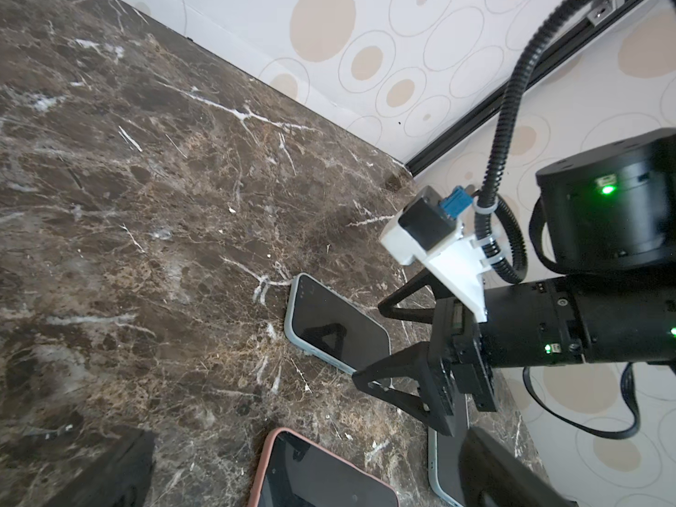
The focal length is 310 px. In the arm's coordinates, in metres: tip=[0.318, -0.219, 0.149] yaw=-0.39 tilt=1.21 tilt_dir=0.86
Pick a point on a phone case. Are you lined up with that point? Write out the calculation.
Phone case: pixel (296, 341)
Spot straight below the gripper: (143, 482)
Gap right in the picture: about 0.104 m
Gap up in the picture: about 0.108 m
Picture right, in the arm's axes = (cos(yaw), sin(yaw)) = (cos(-0.39), sin(-0.39)) = (0.925, -0.380)
Picture up, in the arm's axes = (-sin(yaw), cos(yaw)) = (0.380, 0.925)
Move = gap right * picture right + gap up * picture up = 0.104 * (0.925, -0.380) + 0.108 * (0.380, 0.925) = (0.137, 0.060) m
New position = tip + move = (0.318, -0.219) + (0.137, 0.060) = (0.455, -0.159) m
Distance to move = sqrt(0.137^2 + 0.060^2) = 0.150 m
Lined up (within 0.02 m)? 0.150 >= 0.02, so no
